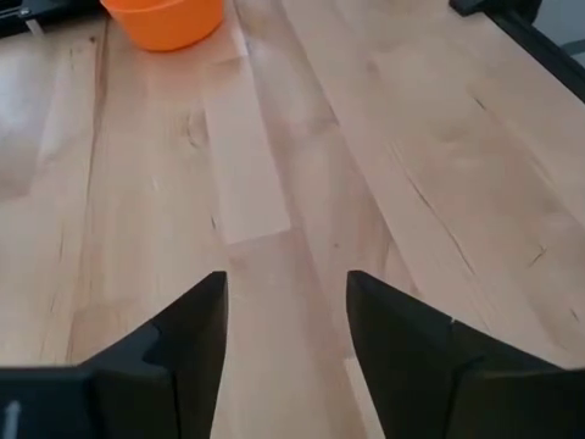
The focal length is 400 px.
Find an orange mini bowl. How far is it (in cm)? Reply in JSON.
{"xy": [166, 24], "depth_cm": 34.8}
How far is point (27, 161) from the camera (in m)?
0.32
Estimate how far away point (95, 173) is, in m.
0.29
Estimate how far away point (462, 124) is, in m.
0.26
